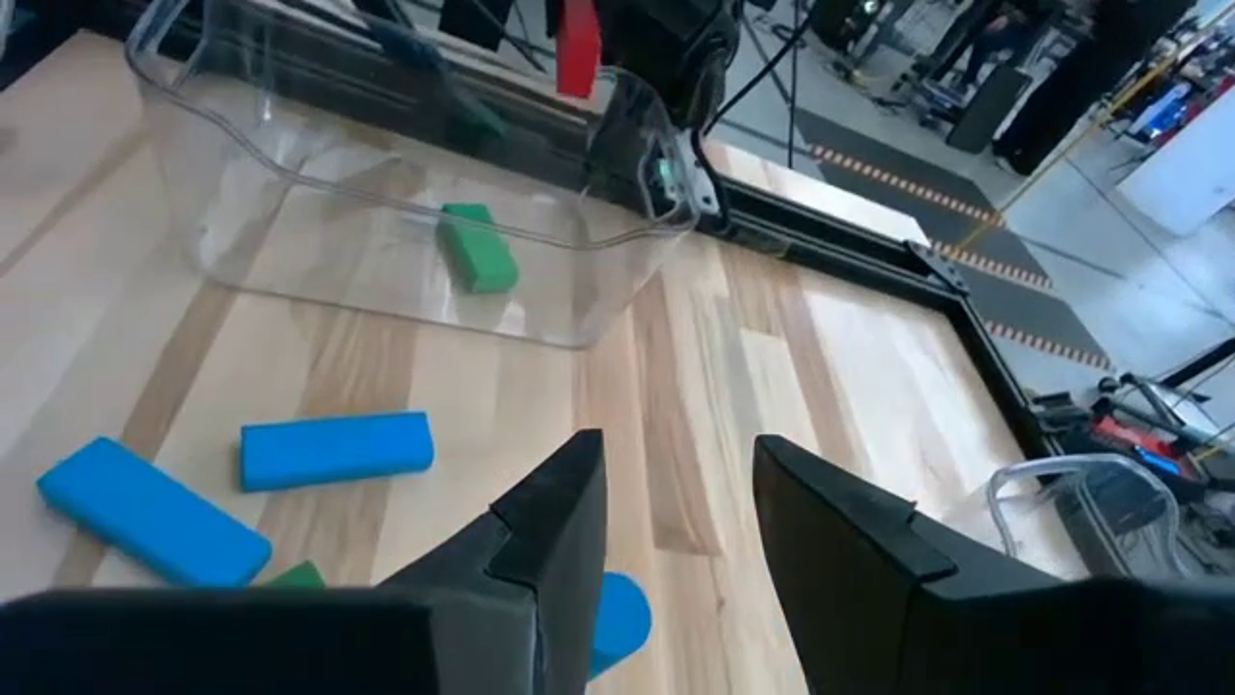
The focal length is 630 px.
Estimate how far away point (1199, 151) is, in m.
4.305
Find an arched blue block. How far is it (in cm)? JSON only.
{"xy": [624, 618], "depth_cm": 21.9}
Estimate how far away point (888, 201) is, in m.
3.279
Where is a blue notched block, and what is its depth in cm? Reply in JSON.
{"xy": [332, 450], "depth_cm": 26.3}
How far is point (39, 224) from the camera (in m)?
0.287
